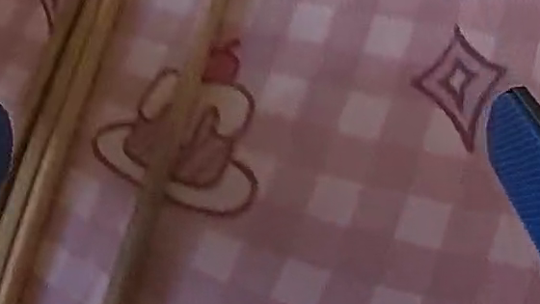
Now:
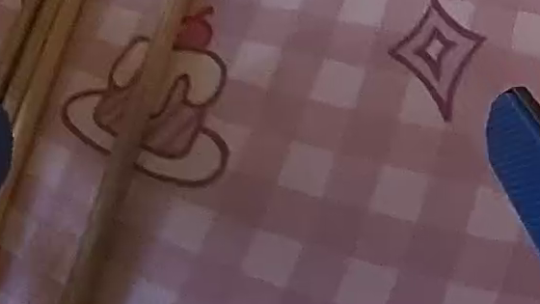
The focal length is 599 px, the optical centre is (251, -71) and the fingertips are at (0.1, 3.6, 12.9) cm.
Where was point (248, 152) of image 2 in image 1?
[276, 184]
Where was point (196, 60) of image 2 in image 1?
[224, 92]
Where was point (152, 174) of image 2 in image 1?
[182, 204]
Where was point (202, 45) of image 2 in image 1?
[229, 78]
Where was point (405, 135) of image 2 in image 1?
[429, 166]
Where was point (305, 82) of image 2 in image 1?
[331, 114]
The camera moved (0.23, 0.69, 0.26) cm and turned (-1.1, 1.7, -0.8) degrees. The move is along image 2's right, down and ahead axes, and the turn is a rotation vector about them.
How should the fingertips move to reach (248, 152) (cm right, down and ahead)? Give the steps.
Same point in image 1: (276, 184)
Lens distortion: too large to triangulate
Depth by eye ≈ 14.7 cm
Right of the camera ≈ -0.1 cm
Down from the camera ≈ 5.8 cm
Offset = (right, down, depth) − fingertips = (-0.1, 5.8, 14.7) − (0.1, 3.6, 12.9) = (-0.2, 2.2, 1.8) cm
Between the fingers? no
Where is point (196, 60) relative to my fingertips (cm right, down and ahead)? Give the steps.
Same point in image 1: (224, 92)
Lens distortion: too large to triangulate
Depth by eye ≈ 16.8 cm
Right of the camera = (x − centre x) × depth ÷ focal length = (196 − 251) × 16.8 ÷ 599 = -1.5 cm
Down from the camera = (y − centre y) × depth ÷ focal length = (60 − (-71)) × 16.8 ÷ 599 = 3.7 cm
Offset = (right, down, depth) − fingertips = (-1.5, 3.7, 16.8) − (0.1, 3.6, 12.9) = (-1.6, 0.1, 3.9) cm
Between the fingers? no
